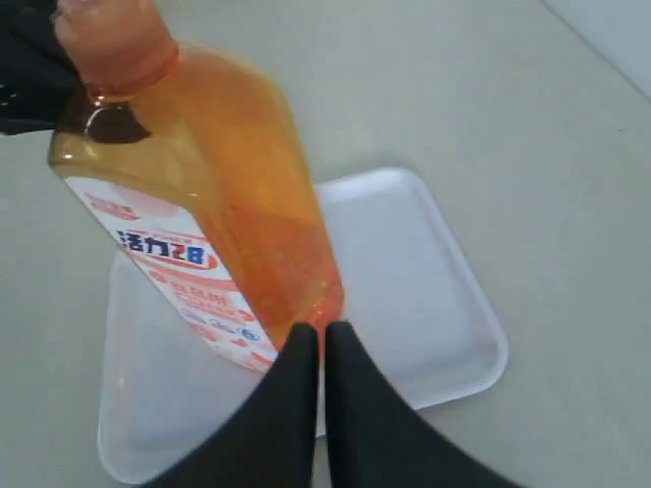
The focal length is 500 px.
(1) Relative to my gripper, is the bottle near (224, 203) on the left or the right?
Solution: left
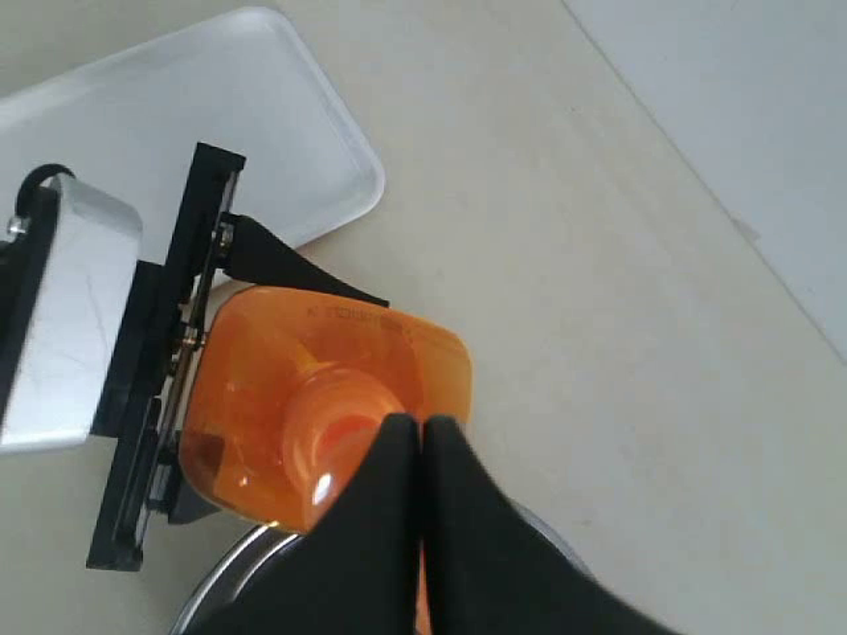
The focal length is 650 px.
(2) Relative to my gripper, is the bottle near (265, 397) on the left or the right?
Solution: left
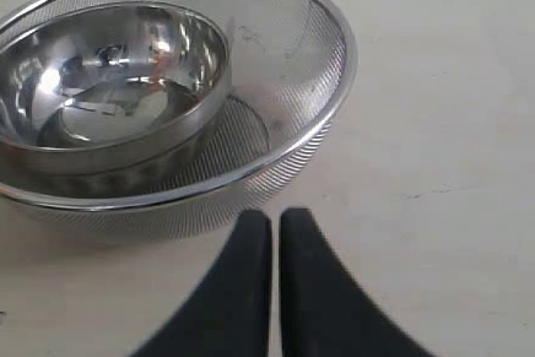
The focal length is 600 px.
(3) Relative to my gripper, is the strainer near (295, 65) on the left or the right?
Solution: right
